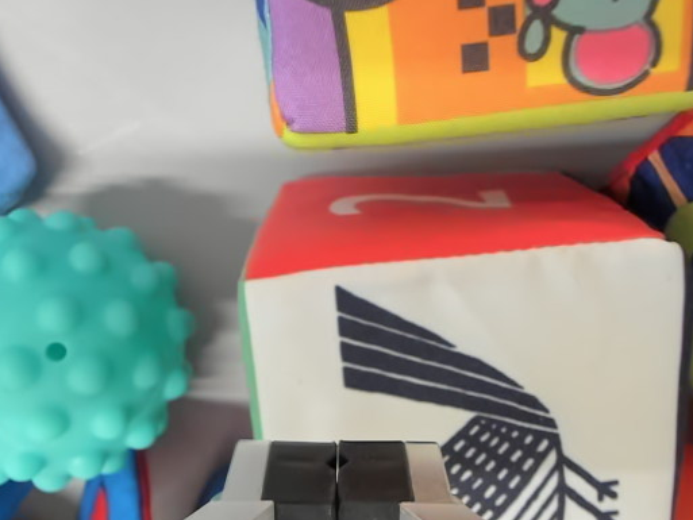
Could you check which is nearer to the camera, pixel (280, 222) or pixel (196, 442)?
Pixel (280, 222).
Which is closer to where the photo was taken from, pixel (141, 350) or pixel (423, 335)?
Pixel (423, 335).
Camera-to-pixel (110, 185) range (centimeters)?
19.6cm.
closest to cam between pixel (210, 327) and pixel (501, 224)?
Pixel (501, 224).
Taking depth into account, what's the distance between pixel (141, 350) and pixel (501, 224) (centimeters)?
8.5cm.
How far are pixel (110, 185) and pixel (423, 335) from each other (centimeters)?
11.5cm.
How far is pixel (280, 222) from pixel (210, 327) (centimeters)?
7.1cm.
